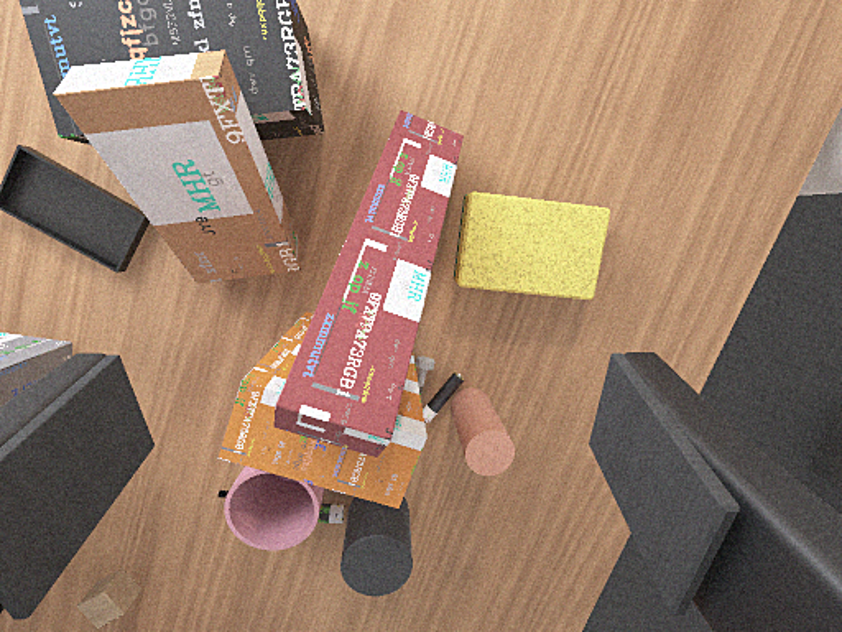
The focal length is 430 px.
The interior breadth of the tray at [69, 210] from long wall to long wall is 4 cm.
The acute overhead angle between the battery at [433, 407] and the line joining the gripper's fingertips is 51 degrees.
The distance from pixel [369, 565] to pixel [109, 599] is 21 cm.
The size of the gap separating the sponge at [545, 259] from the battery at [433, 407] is 7 cm.
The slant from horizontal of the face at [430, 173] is 47 degrees.
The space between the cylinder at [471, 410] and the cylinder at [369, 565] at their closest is 8 cm.
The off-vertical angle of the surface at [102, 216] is 90 degrees.
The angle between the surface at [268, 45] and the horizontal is 0 degrees.
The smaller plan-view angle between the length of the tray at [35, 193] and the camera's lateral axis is 32 degrees.
